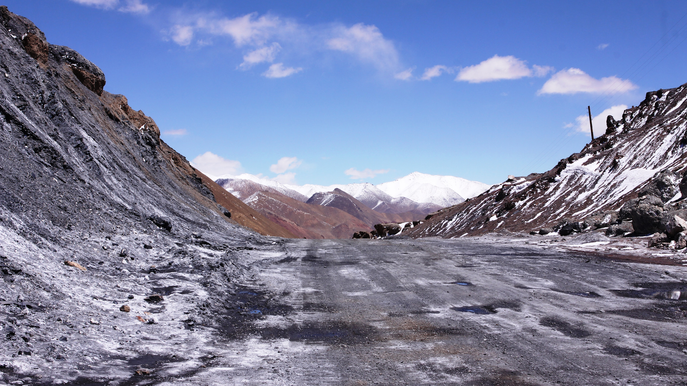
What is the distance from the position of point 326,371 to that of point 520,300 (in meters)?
5.48

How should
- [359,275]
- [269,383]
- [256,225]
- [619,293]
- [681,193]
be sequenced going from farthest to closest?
1. [256,225]
2. [681,193]
3. [359,275]
4. [619,293]
5. [269,383]

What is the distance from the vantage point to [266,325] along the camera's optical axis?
765 centimetres

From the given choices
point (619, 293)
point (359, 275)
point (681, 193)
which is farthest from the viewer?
point (681, 193)

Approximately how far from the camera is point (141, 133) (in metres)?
28.8

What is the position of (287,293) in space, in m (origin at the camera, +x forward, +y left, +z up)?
(10.15, 1.34, -2.40)

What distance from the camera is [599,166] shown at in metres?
34.5

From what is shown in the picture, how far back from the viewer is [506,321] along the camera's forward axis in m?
7.62

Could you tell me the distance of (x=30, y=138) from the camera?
13406mm

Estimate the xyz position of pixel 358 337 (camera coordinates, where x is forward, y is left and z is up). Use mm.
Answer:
(6980, -250, -2370)

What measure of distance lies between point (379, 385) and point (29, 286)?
219 inches

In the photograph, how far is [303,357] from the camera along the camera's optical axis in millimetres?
6008

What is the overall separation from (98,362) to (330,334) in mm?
3407

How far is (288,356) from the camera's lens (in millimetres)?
6082

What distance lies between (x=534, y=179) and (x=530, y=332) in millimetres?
42279

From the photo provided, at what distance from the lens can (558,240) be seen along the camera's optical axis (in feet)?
69.3

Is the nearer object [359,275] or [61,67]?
[359,275]

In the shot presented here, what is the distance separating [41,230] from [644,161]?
35.6 meters

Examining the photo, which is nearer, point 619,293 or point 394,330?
point 394,330

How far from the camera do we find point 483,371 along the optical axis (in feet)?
17.8

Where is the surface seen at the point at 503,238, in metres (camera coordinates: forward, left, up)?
(24.98, -9.40, -2.67)

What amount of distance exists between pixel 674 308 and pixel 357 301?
6312mm

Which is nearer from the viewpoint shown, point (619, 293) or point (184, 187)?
point (619, 293)
